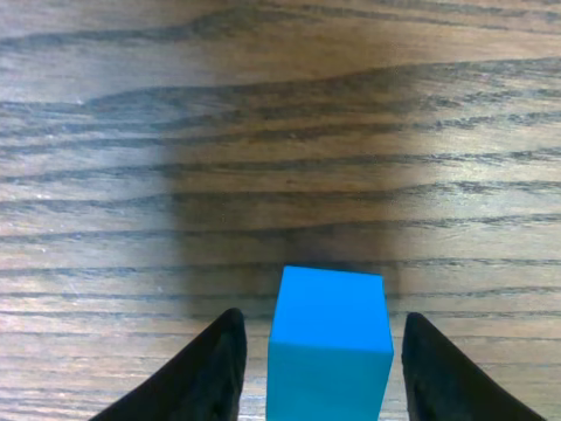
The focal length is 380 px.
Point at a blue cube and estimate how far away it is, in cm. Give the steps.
Pixel: (330, 339)
Opposite edges: (270, 343), (392, 348)
Size in pixels = √((392 - 270)² + (348 - 343)²) = 122 px
Actual size ≈ 2.4 cm
Depth = focal length × actual size / size in pixels = 380 × 2.4 / 122 = 7.5 cm
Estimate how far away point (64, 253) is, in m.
0.10
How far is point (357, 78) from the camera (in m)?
0.08
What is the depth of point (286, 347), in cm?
7.6
